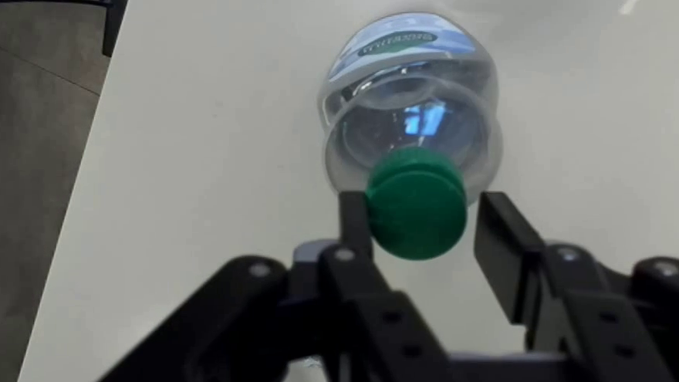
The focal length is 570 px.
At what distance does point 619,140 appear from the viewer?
1.283 ft

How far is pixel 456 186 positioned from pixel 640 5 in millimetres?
263

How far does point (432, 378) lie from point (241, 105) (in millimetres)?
341

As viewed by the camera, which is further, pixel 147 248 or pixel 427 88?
pixel 147 248

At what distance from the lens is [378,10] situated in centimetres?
36.5

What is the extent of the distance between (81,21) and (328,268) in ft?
4.490

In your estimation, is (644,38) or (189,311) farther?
(644,38)

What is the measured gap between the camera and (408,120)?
0.202m

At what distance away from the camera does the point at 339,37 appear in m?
0.375

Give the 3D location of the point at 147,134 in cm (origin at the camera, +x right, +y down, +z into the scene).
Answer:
(-14.3, -4.2, 41.6)

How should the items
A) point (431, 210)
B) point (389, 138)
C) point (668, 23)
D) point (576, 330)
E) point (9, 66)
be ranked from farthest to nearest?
point (9, 66)
point (668, 23)
point (389, 138)
point (431, 210)
point (576, 330)

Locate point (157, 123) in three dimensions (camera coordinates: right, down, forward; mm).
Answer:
(-134, -50, 411)

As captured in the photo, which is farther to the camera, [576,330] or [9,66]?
[9,66]

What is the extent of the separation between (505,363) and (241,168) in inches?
13.53

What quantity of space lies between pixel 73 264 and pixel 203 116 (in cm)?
18.3

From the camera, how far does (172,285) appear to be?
1.553 ft

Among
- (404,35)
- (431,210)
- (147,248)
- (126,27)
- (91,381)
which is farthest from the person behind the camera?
(91,381)

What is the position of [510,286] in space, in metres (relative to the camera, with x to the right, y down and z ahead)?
(0.043, 0.024, 0.145)

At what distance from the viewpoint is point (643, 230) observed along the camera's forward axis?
0.419 m

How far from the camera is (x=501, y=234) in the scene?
0.152 m

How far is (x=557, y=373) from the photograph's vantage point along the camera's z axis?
0.095 metres

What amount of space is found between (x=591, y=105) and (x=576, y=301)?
315 millimetres

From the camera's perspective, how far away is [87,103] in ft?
4.477
